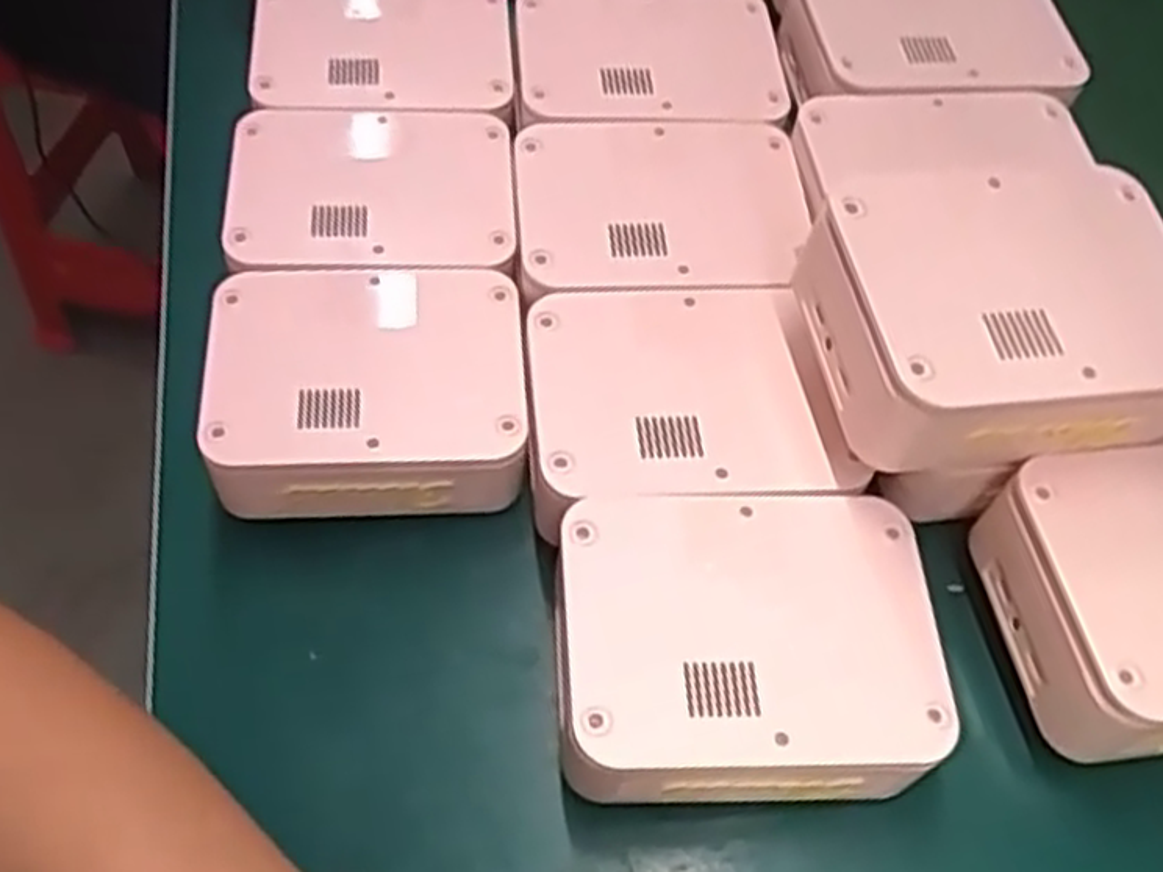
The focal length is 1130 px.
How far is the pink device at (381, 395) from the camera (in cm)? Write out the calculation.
Opposite edges: (199, 395), (526, 393)
Real size ≈ 13.8 cm
Size in the image = sqrt((526 - 199)^2 + (395 - 393)^2) = 327 px
Distance from the camera = focal length * real size / size in the image = 1130 * 13.8 / 327 = 47.7 cm
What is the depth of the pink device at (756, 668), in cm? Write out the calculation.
Opposite edges: (555, 653), (943, 653)
Real size ≈ 13.9 cm
Size in the image = 943 - 555 = 388 px
Distance from the camera = focal length * real size / size in the image = 1130 * 13.9 / 388 = 40.5 cm
